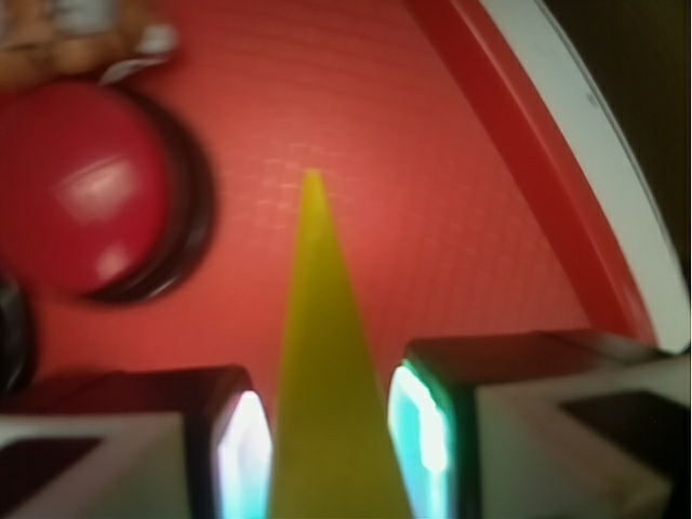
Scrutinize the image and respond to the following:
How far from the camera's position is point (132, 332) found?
0.150 m

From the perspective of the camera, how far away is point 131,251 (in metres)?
0.118

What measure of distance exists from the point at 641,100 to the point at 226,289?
0.676 ft

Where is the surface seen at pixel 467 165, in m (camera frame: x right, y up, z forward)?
(0.057, 0.041, 0.146)

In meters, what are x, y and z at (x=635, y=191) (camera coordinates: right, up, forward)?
(0.141, 0.034, 0.153)

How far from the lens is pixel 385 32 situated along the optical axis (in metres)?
0.141

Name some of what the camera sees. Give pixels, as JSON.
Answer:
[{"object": "block", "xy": [323, 369]}]

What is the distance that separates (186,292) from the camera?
0.149 m

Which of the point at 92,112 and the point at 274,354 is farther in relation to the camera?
the point at 274,354

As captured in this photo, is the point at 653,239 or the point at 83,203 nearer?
the point at 83,203

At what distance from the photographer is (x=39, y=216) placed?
0.374 ft

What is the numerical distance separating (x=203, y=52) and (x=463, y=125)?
111 millimetres

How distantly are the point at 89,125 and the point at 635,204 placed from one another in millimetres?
225

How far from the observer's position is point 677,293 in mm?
157

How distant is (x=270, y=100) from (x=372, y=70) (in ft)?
0.141

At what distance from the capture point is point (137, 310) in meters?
0.149

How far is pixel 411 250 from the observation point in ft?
0.489

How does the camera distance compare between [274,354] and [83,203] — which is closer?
[83,203]
